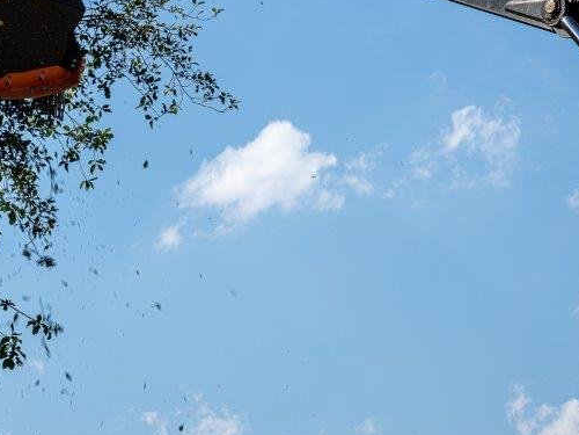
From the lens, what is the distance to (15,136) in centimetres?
958

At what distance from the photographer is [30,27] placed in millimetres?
7777

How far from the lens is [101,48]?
34.5 feet

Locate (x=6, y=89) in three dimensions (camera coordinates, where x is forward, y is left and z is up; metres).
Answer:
(7.83, 1.62, 0.73)

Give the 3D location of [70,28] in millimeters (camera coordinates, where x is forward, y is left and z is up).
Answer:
(7968, 1277, 1099)

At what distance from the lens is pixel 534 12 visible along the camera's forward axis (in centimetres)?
572

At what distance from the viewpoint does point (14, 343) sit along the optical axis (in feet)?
28.1

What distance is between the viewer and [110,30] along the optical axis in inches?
417

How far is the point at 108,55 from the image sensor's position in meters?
10.5

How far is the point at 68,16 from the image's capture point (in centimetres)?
793

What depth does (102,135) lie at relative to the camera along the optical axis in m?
9.84

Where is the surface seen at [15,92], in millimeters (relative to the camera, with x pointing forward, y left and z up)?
(7868, 1575, 719)
